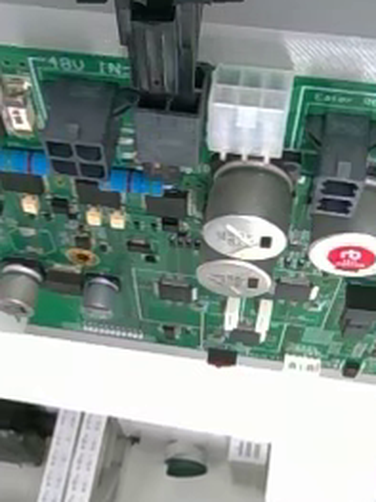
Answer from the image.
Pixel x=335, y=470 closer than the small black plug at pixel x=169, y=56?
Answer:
no
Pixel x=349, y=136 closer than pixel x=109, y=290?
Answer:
yes
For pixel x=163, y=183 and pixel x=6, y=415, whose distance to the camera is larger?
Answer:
pixel x=6, y=415
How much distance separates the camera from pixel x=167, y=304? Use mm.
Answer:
236
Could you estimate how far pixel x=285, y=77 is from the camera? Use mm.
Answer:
140
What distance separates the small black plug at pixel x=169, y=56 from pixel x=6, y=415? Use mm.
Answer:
2615
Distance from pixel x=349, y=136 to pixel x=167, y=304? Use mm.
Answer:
103
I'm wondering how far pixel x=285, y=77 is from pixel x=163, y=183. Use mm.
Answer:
44
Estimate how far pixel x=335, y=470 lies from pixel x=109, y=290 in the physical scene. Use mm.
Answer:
2336
